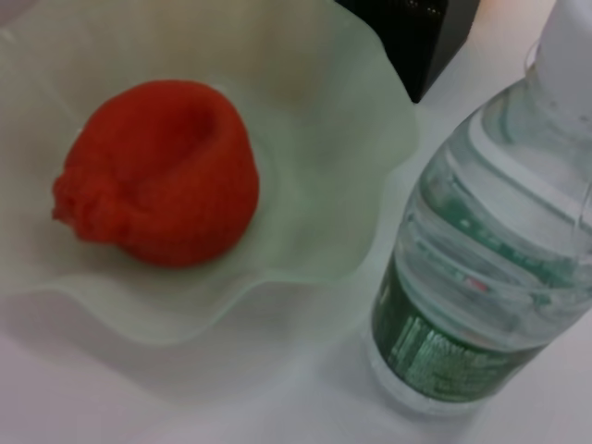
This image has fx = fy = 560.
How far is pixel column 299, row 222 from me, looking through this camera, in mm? Around 291 millimetres.
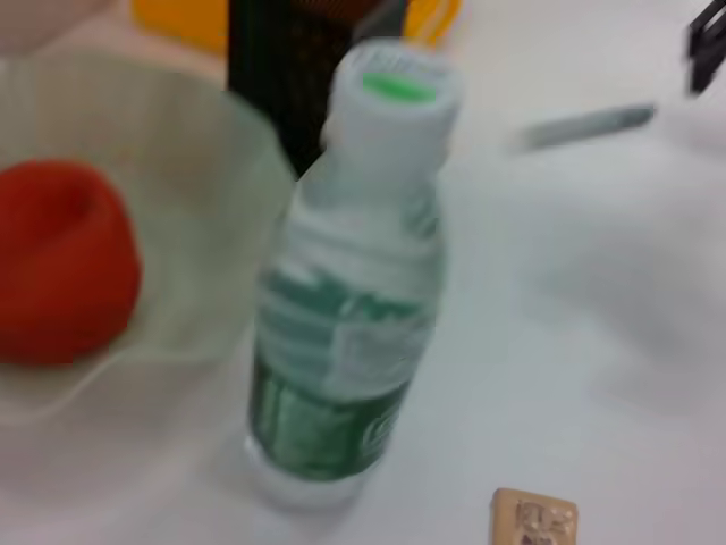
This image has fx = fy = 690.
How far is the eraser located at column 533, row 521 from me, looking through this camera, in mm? Around 282 millimetres.
